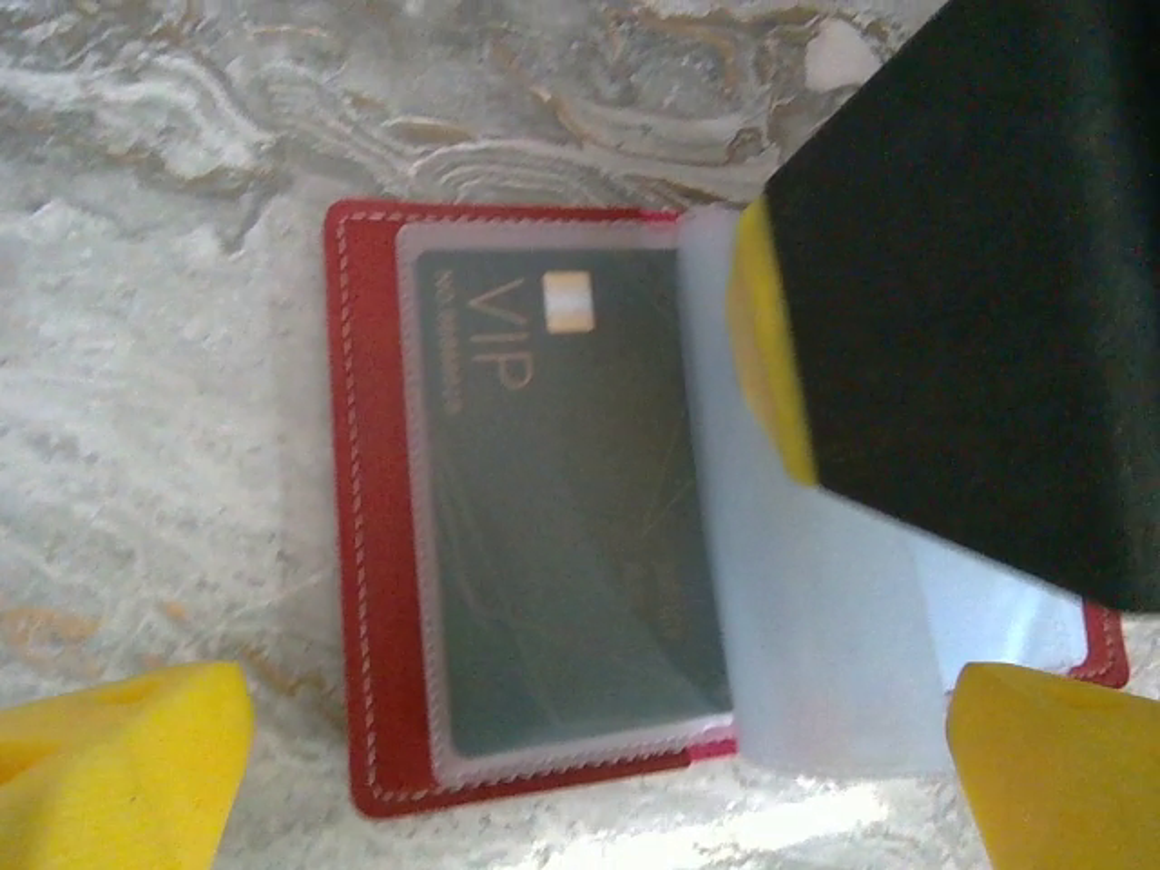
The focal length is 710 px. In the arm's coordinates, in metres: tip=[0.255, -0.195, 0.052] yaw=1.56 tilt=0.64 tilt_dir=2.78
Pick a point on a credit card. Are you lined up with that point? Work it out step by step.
Credit card: pixel (562, 544)
Spot straight below the gripper: (556, 666)
Error right in the picture ≈ 0.001 m
Error up in the picture ≈ 0.021 m
Picture right, in the arm's axes = (cos(yaw), sin(yaw)) = (cos(1.56), sin(1.56)) = (0.011, 1.000)
Picture up, in the arm's axes = (-sin(yaw), cos(yaw)) = (-1.000, 0.011)
Move = error right × picture right + error up × picture up = 0.001 × (0.011, 1.000) + 0.021 × (-1.000, 0.011) = (-0.021, 0.001) m
Goal = tip + move = (0.255, -0.195) + (-0.021, 0.001) = (0.234, -0.194) m
Distance to move = √((-0.021)² + 0.001²) = 0.021 m
Lined up (within 0.02 m)? 0.021 ≥ 0.02, so no
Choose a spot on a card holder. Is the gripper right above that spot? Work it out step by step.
Card holder: pixel (376, 544)
Spot straight below the gripper: (556, 666)
Error right in the picture ≈ -0.030 m
Error up in the picture ≈ 0.021 m
Picture right, in the arm's axes = (cos(yaw), sin(yaw)) = (cos(1.56), sin(1.56)) = (0.011, 1.000)
Picture up, in the arm's axes = (-sin(yaw), cos(yaw)) = (-1.000, 0.011)
Move = error right × picture right + error up × picture up = -0.030 × (0.011, 1.000) + 0.021 × (-1.000, 0.011) = (-0.021, -0.030) m
Goal = tip + move = (0.255, -0.195) + (-0.021, -0.030) = (0.234, -0.225) m
Distance to move = √((-0.021)² + (-0.030)²) = 0.037 m
Lined up (within 0.02 m)? 0.037 ≥ 0.02, so no
